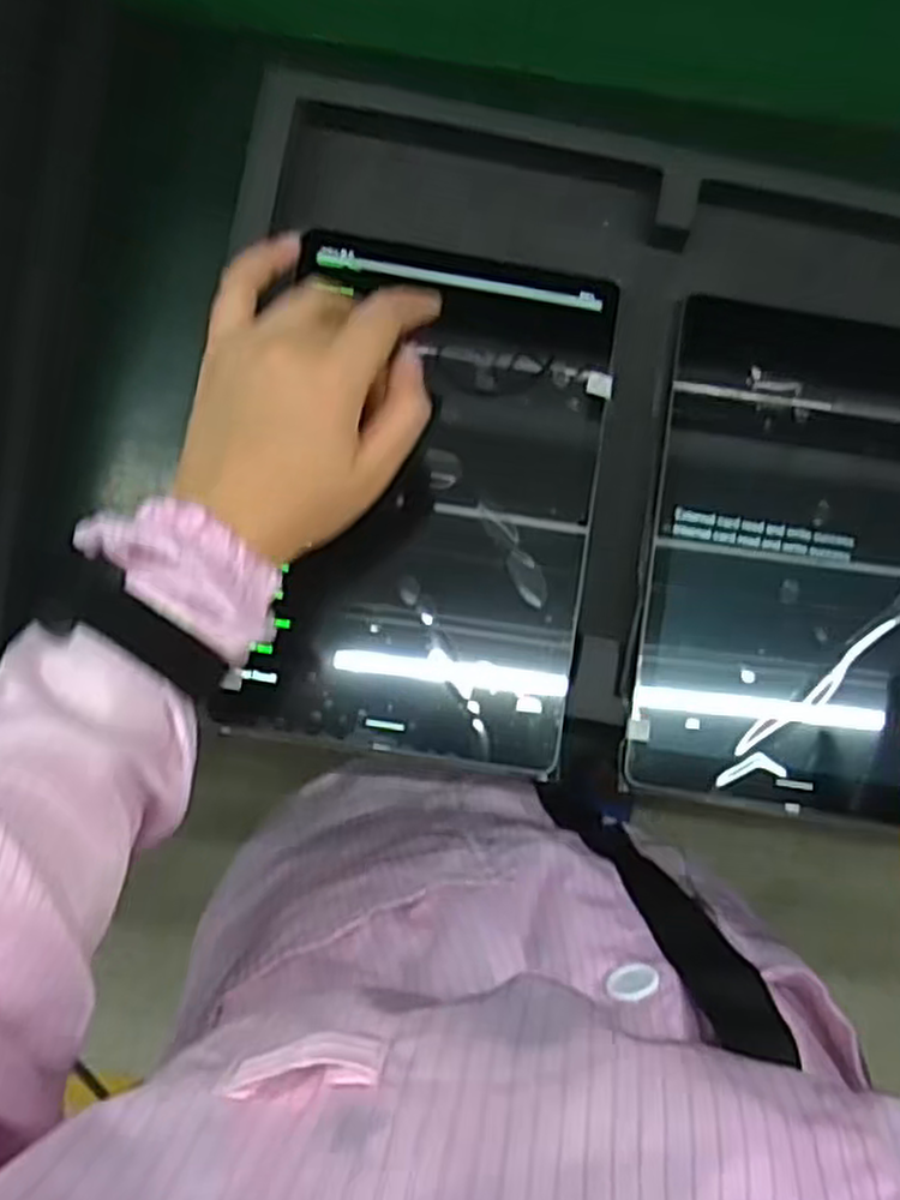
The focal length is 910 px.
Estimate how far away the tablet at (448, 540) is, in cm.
45.0
